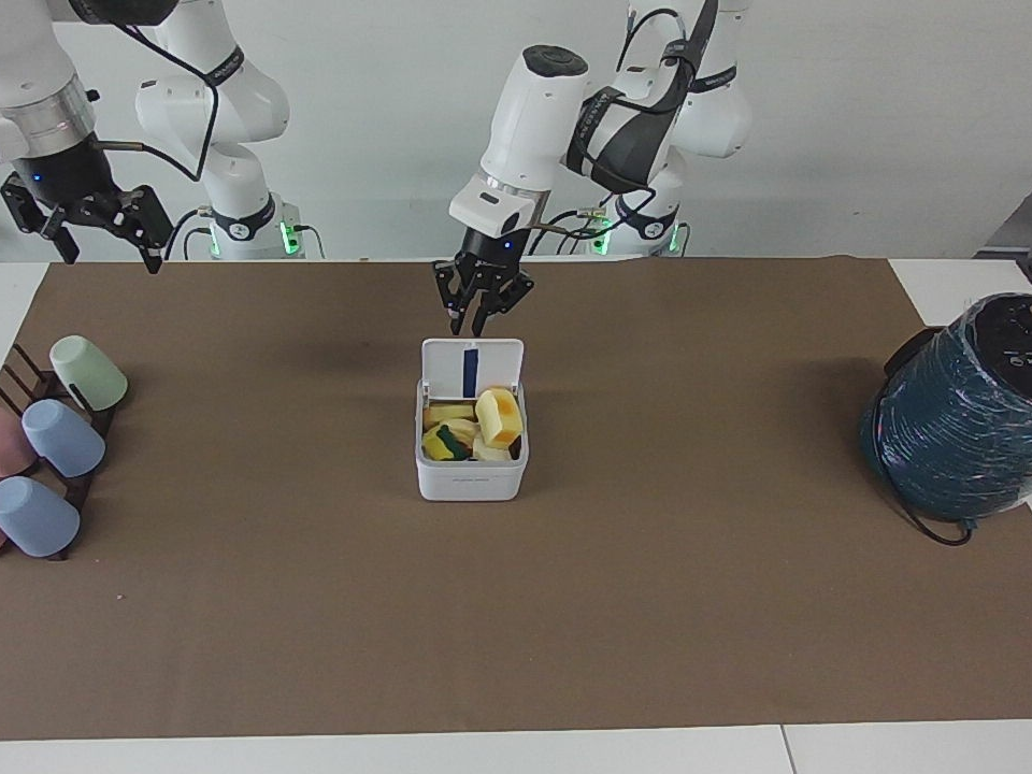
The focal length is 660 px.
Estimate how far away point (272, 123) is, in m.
1.117
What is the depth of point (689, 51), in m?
0.730
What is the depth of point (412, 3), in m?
1.470
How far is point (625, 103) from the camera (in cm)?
71.9
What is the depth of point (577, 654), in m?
0.834
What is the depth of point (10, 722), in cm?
77.7
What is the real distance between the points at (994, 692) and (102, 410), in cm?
127.1
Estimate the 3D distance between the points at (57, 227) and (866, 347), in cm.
121.3
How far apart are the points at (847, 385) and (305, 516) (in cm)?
89.3
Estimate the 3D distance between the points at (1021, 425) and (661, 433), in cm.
42.9
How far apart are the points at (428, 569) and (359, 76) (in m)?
1.238
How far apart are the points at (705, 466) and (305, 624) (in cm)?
61.7
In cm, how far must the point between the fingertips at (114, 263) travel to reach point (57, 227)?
7.2
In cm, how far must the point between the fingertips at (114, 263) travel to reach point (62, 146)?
17.9
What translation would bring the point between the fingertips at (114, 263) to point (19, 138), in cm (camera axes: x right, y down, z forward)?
1.8, -6.7, -18.4
